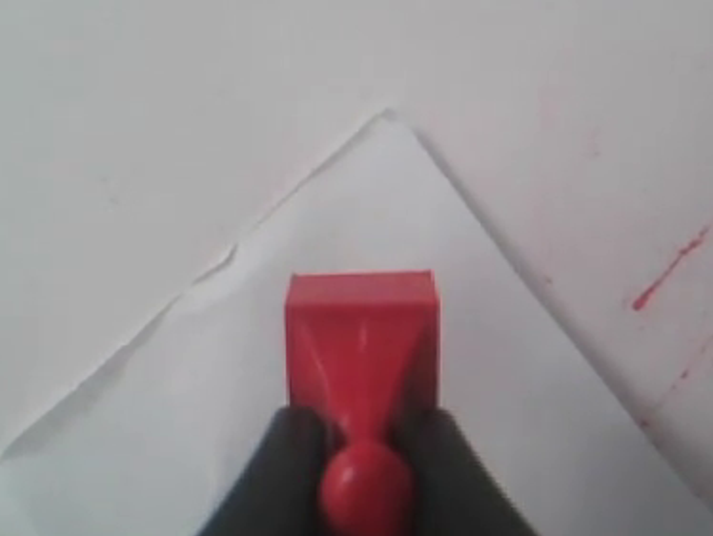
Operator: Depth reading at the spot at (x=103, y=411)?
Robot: about 18.1 centimeters
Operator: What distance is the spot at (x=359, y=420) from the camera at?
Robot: about 11.4 centimeters
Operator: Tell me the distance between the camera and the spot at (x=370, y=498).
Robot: about 10.2 centimeters
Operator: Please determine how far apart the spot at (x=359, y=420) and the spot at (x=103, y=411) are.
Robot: about 8.3 centimeters
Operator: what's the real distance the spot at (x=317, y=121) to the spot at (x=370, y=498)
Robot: about 8.9 centimeters
